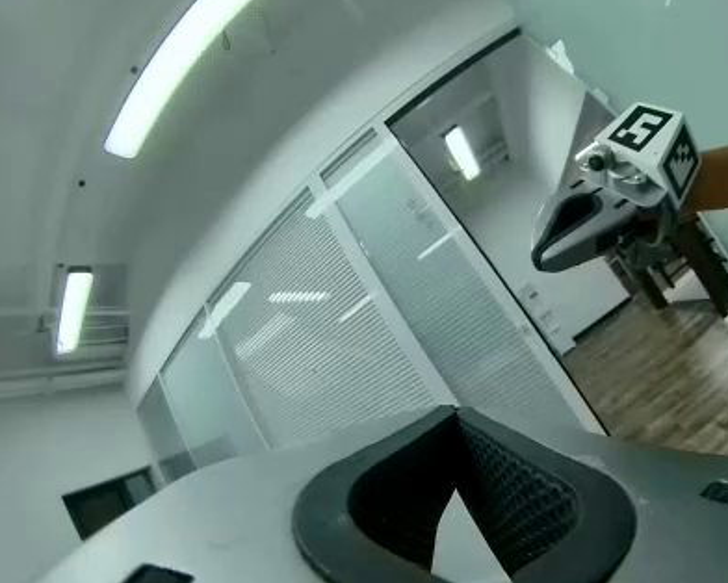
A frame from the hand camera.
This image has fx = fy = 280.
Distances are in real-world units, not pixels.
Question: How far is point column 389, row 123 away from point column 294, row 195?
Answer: About 69cm.

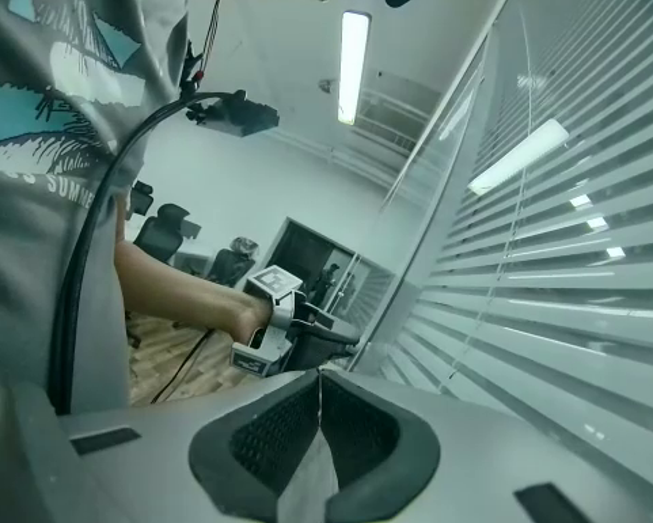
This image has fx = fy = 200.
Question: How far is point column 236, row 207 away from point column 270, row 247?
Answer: About 95cm.

